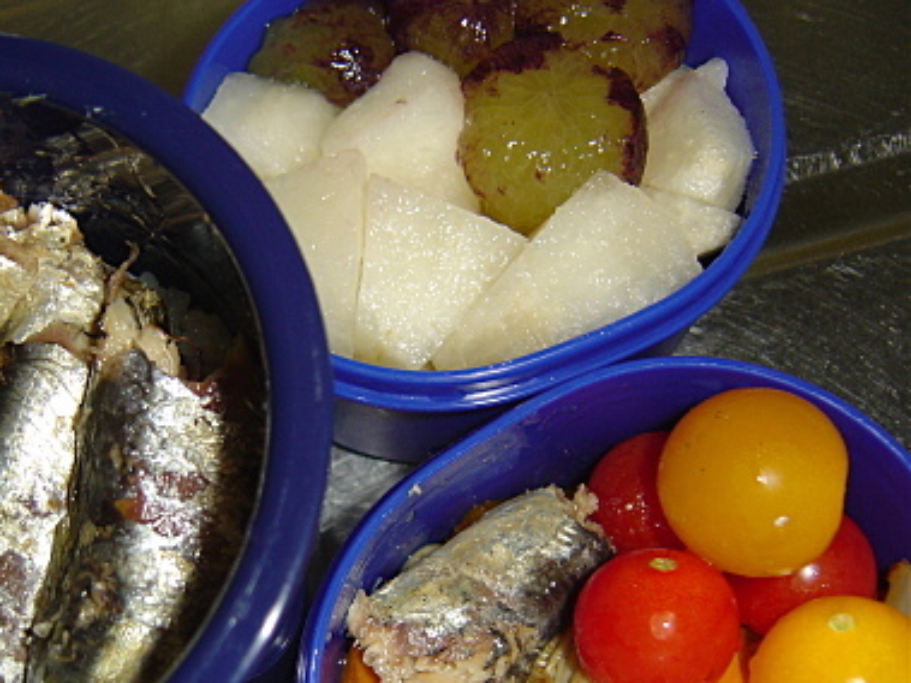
distance from the white nashi pear slice at pixel (575, 275) to the red cherry tomato at pixel (655, 626)? Round it. Write numbers in words.
five centimetres
How far from the yellow cherry tomato at pixel (753, 482) is the green grape at pixel (546, 128)? Round it. Write numbers in words.
six centimetres
distance camera pixel (638, 236)
Round it. Write numbers in words.
twenty-five centimetres
I want to know how far the green grape at pixel (546, 128) is from the camera. Round it. Write numbers in words.
twenty-five centimetres
